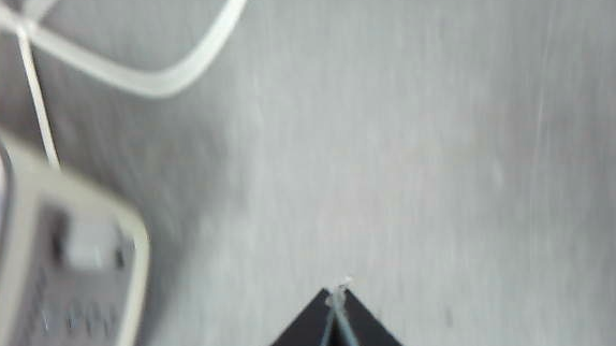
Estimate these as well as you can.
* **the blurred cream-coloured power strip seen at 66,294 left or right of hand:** left
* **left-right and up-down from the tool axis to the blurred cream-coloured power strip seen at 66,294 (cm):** left: 15.4, then down: 7.3
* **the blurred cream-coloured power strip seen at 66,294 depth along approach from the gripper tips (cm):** 12.1
